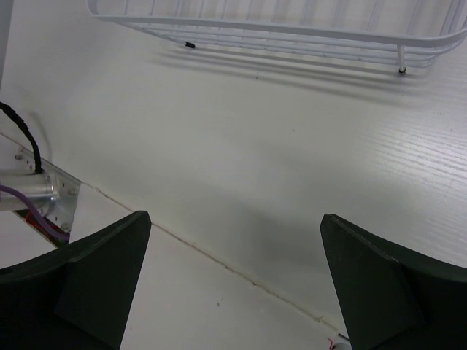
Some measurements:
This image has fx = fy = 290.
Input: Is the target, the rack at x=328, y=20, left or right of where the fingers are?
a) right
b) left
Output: a
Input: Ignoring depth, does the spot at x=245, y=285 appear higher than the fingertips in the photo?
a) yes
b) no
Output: b
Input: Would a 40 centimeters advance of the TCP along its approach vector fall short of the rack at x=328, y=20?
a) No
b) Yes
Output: a
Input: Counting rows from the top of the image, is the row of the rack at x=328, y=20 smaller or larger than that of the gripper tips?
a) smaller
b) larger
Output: a
